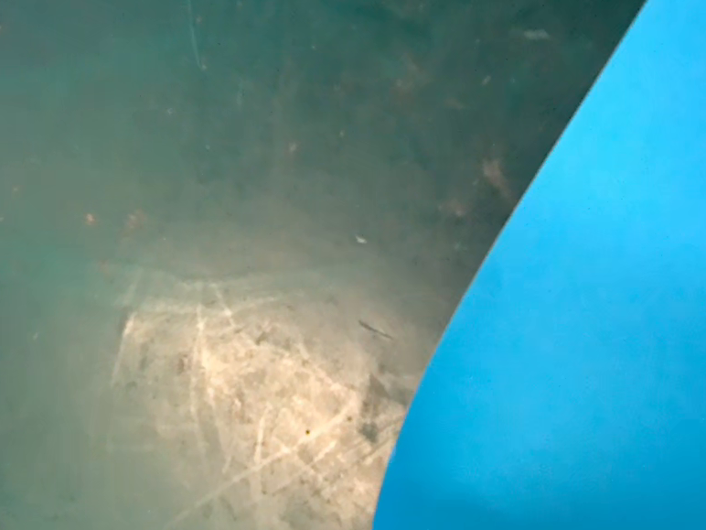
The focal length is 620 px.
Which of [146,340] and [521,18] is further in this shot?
[146,340]

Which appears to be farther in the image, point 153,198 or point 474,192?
point 153,198

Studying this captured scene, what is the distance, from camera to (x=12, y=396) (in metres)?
0.152

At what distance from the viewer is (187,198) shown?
13.4cm

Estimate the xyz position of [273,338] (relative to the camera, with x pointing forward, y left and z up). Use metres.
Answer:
(0.129, 0.017, -0.015)

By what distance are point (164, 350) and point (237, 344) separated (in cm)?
1.9

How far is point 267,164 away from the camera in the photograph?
0.128 metres

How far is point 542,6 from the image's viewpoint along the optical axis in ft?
0.361

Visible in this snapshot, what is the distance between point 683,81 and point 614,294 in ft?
0.111

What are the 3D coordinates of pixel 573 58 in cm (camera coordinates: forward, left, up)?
(10.8, -3.8, 3.3)

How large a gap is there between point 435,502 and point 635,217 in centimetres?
6.2

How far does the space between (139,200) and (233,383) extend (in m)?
0.043

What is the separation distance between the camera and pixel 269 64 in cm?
12.6

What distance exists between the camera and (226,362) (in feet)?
0.436

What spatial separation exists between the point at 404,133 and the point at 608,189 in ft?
0.124

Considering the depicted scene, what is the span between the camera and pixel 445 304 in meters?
0.118

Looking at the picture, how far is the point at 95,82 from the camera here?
5.47 inches

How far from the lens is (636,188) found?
0.105 meters

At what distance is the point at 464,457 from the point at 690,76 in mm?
73

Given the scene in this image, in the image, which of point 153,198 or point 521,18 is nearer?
point 521,18

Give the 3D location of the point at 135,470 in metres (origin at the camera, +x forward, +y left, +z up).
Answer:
(0.142, 0.051, -0.045)
